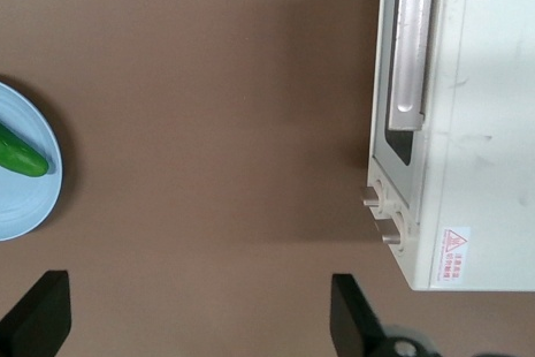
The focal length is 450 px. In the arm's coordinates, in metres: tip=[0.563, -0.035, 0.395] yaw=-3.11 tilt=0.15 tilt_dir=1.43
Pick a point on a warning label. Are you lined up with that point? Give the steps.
Warning label: pixel (453, 255)
Going straight down, the gripper lands at: (237, 76)
Offset right in the image ≈ 0.182 m
Offset up in the image ≈ -0.117 m
Image right, in the arm's axes = (cos(yaw), sin(yaw)) = (cos(-3.11), sin(-3.11)) = (-1.000, -0.032)
Image up, in the arm's axes = (-sin(yaw), cos(yaw)) = (0.032, -1.000)
Move = offset right × image right + offset up × image up = 0.182 × (-1.000, -0.032) + (-0.117) × (0.032, -1.000) = (-0.186, 0.111) m
New position = tip + move = (0.563, -0.035) + (-0.186, 0.111) = (0.377, 0.076) m
Length of the move = √((-0.186)² + 0.111²) = 0.217 m
Lined up (within 0.02 m)? 0.217 ≥ 0.02, so no
